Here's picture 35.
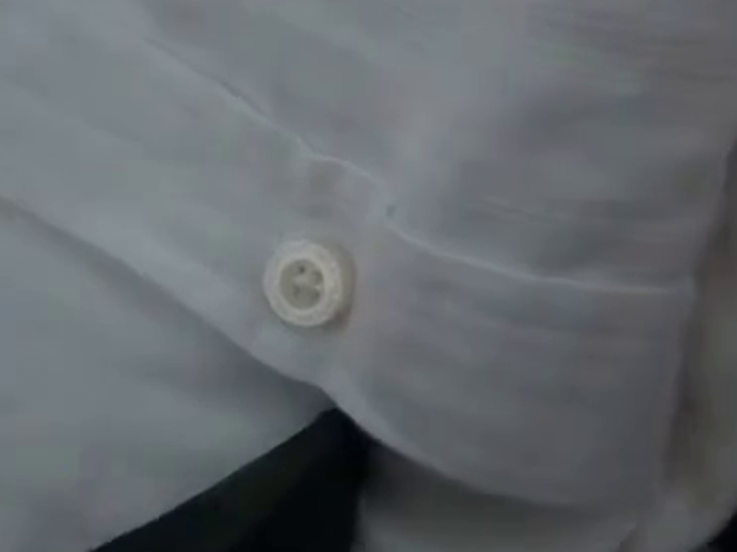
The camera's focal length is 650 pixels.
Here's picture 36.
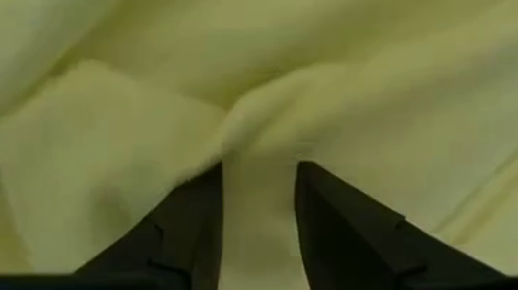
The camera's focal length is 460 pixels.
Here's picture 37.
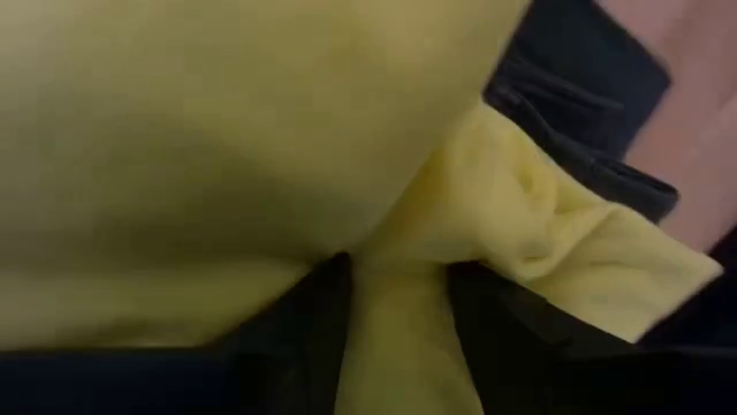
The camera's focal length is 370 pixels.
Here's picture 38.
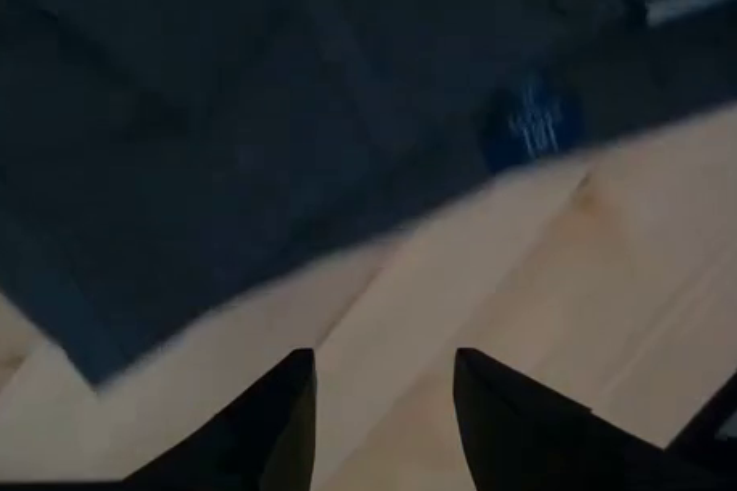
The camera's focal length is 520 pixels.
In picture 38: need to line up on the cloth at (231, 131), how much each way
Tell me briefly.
About 5.1 centimetres to the left and 4.2 centimetres up.
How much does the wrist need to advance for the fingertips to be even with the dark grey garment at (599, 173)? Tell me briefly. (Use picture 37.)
Roughly 3.8 centimetres.
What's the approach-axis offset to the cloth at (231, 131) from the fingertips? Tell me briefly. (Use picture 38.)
That'd be 9.5 centimetres.
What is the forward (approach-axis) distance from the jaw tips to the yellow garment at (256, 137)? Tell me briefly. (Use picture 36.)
Approximately 2.3 centimetres.
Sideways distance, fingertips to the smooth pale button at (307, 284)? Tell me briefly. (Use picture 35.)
I'd say 3.4 centimetres to the left.
